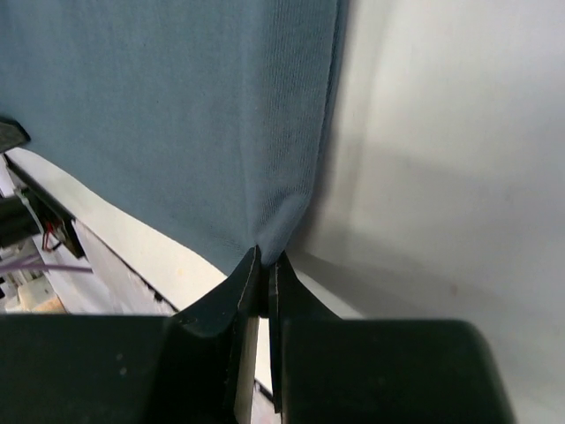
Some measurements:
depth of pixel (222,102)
around 129 millimetres
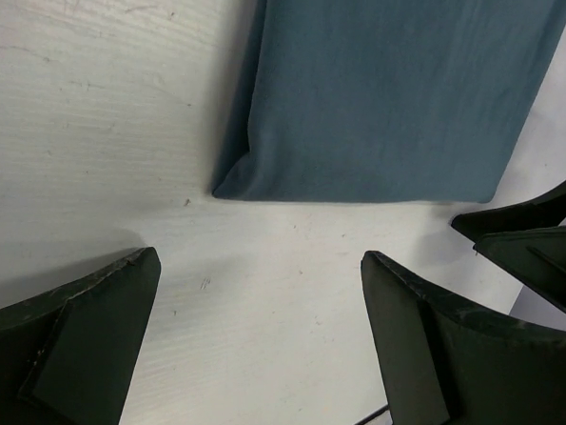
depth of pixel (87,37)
around 111 millimetres
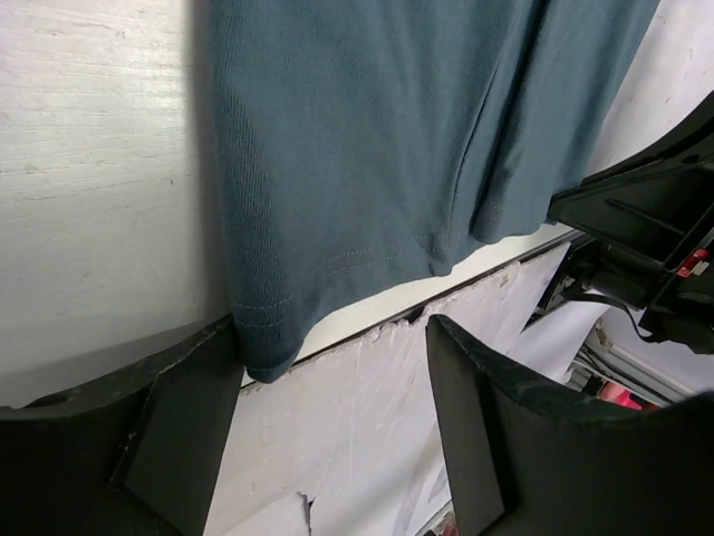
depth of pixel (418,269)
around 198 millimetres
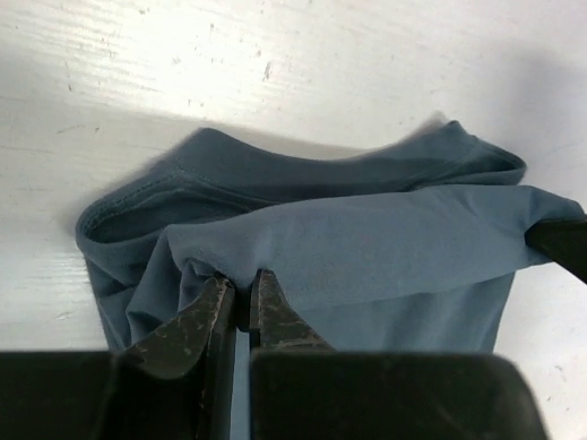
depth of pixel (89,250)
around 180 millimetres
